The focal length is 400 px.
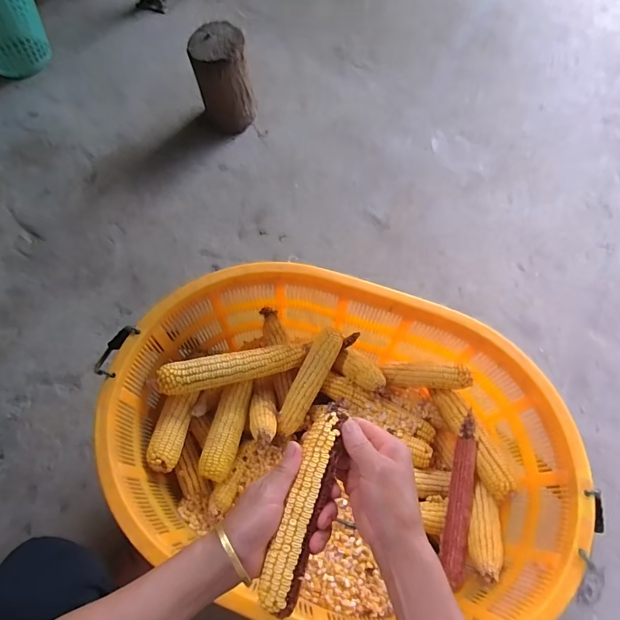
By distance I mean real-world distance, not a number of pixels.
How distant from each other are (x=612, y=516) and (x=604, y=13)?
1.86m

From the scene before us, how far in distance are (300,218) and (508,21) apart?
1.18 m

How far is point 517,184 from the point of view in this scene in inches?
49.61

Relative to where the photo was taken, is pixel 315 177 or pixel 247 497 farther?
pixel 315 177

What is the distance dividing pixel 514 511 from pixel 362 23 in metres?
1.67

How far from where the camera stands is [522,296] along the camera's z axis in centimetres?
105.6

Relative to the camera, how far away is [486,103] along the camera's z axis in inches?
56.94

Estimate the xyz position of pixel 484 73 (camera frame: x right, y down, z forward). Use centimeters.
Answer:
(56.6, -75.9, 151.5)

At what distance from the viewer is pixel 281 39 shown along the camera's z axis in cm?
156.8

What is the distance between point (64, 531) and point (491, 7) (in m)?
2.09

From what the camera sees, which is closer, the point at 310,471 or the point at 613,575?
the point at 310,471

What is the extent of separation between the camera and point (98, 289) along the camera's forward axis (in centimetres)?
96.6

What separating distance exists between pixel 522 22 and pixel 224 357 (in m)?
1.73

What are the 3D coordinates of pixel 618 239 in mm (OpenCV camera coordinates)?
(819, -170, 1187)

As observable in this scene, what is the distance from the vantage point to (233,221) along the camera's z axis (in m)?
1.11

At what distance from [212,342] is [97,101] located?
1.09 metres

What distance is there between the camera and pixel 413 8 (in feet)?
5.37

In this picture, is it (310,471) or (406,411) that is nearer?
(310,471)

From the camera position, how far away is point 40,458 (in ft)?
2.51

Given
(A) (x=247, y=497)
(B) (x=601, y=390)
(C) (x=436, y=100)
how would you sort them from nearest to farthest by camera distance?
1. (A) (x=247, y=497)
2. (B) (x=601, y=390)
3. (C) (x=436, y=100)

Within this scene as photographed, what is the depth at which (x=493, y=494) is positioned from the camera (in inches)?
23.40

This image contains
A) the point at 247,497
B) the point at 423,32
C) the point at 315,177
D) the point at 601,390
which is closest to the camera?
the point at 247,497

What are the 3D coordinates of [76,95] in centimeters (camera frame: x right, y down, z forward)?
(-77.0, -67.9, 137.1)
